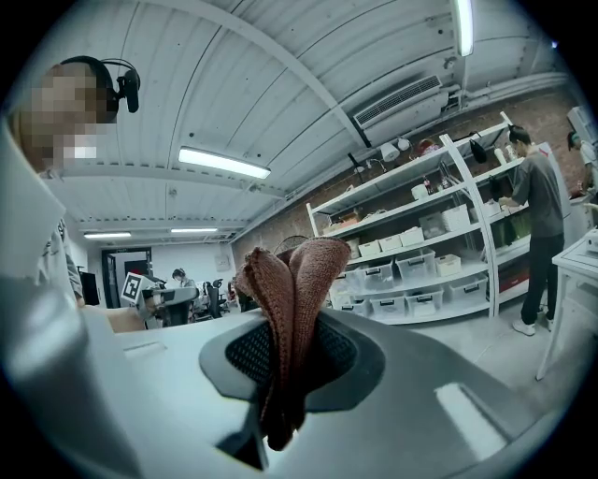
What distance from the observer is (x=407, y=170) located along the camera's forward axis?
128.4 cm

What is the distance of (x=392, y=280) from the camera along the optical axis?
1.327m

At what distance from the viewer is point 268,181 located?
8.936 ft

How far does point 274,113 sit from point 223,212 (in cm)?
285.4

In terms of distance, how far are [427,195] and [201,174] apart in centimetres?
309.5

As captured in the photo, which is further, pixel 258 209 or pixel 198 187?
pixel 258 209

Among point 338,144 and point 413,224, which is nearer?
point 413,224

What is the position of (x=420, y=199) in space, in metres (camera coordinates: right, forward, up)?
(1.273, 1.164, 0.379)

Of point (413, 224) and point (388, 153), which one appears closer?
point (388, 153)

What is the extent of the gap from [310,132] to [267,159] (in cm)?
80.2

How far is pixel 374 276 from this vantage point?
4.775 ft

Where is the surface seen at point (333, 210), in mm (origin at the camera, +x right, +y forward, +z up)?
(575, 2258, 417)

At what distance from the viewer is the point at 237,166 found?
1615mm

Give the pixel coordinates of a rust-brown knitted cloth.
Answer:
(297, 280)

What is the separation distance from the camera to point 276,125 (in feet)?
5.009

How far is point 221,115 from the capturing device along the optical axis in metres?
1.169

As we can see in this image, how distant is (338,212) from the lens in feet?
7.972

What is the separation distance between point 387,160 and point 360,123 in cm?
58.1
